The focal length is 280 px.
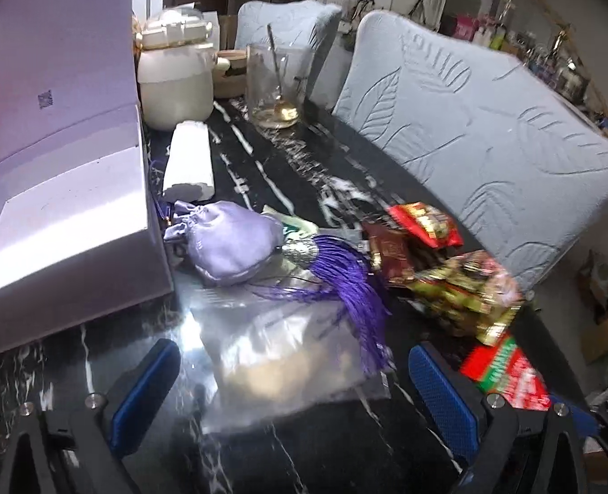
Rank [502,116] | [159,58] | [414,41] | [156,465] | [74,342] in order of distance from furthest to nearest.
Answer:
[414,41]
[502,116]
[159,58]
[74,342]
[156,465]

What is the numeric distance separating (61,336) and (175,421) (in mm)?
101

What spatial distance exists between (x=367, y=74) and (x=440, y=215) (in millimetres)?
286

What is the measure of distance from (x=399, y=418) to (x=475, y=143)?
12.65 inches

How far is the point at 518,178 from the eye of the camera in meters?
0.243

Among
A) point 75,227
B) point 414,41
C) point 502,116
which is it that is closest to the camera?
point 75,227

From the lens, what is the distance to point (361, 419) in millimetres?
129

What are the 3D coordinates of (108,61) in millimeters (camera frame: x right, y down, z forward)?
(-201, -201, 184)

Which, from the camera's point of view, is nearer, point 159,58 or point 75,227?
point 75,227

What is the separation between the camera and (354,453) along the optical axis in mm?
115

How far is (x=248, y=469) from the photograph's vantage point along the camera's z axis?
0.103 metres

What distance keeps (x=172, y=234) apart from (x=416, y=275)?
16.8 cm

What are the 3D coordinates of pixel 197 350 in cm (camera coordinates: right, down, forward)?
(-6.0, 5.9, 14.1)

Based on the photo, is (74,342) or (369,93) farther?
(369,93)

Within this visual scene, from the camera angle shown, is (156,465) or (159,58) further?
(159,58)

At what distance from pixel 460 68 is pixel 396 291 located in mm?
337

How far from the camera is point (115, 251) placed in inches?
4.64

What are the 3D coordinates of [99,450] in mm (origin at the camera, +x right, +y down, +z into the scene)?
(-49, 48, 38)

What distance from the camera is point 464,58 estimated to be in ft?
0.907

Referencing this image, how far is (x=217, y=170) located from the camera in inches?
9.99

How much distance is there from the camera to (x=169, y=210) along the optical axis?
0.208 meters

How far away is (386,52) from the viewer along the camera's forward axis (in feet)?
1.079

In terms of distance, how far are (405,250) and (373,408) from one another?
118mm
